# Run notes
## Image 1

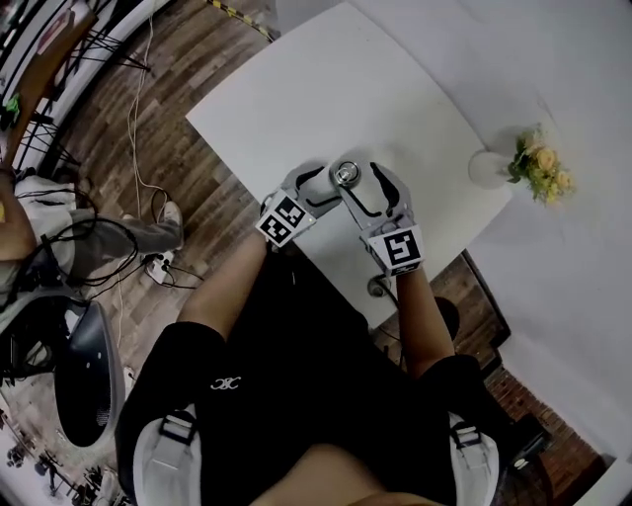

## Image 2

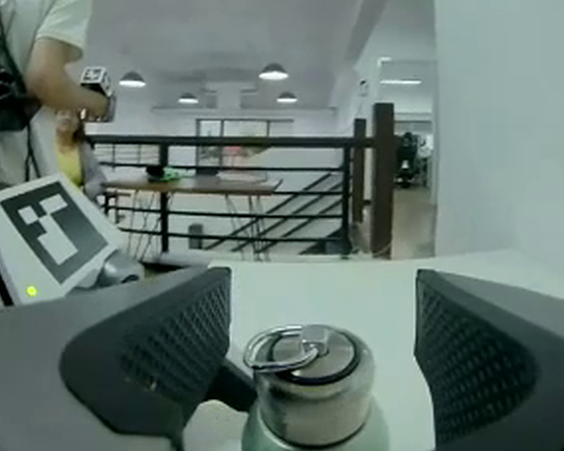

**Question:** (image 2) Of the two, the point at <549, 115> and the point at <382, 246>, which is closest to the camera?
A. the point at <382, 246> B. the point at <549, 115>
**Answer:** B.

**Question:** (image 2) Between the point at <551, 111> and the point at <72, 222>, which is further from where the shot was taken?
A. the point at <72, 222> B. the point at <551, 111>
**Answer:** B.

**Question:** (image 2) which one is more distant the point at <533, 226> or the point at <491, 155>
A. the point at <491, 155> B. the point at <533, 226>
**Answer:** A.

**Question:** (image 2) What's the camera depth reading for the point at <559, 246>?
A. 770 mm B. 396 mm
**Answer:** B.

